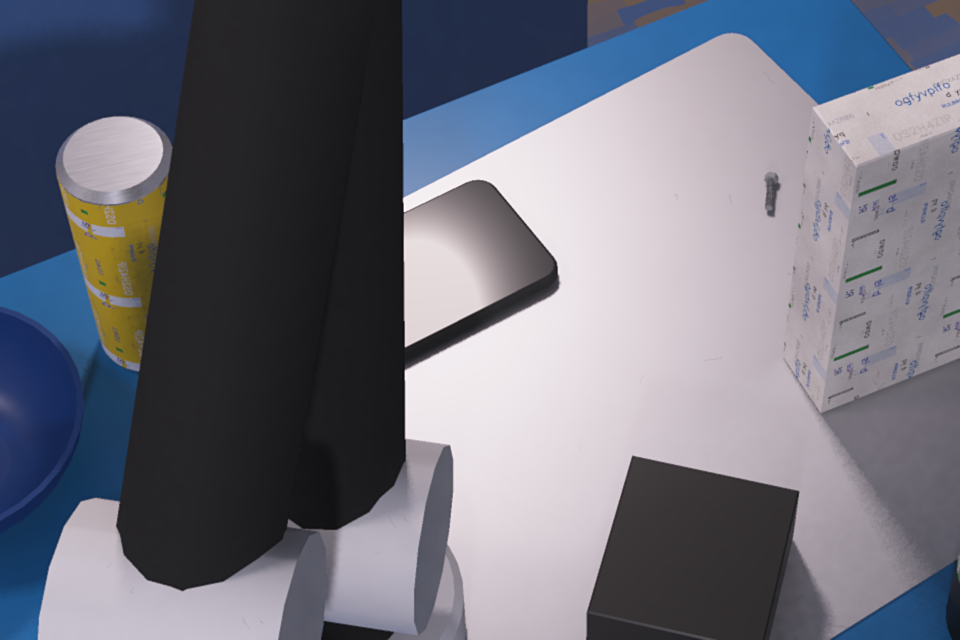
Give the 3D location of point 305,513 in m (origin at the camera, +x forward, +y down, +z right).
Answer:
(0.929, 0.077, -0.070)

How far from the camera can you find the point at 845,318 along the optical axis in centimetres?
105.6

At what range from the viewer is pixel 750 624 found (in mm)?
995

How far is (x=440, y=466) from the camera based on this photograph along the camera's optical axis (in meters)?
0.957

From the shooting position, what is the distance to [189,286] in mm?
795

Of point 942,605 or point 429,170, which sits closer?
point 942,605

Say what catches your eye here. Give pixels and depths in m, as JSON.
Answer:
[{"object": "can", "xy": [116, 222], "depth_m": 1.043}]

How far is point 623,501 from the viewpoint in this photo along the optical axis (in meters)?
1.036

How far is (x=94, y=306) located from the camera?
1109 millimetres

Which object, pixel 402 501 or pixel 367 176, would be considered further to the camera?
pixel 402 501

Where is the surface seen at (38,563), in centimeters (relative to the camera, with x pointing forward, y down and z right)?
(107.4, 11.2, -20.4)

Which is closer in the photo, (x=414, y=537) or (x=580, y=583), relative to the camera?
(x=414, y=537)

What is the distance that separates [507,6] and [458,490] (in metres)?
0.635

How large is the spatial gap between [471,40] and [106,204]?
661mm

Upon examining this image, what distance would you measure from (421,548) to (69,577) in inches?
6.40

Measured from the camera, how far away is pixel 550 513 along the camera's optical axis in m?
1.081

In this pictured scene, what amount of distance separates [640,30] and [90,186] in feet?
1.199

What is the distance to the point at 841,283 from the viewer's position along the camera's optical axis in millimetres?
1032
